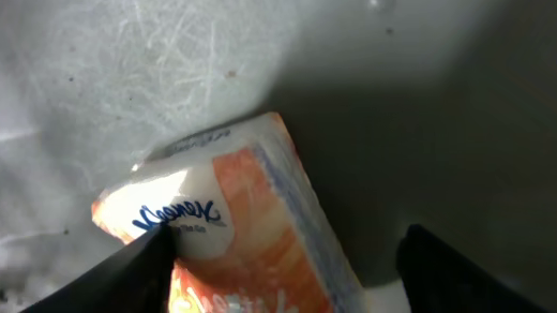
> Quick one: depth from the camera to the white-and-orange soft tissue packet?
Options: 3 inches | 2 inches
3 inches
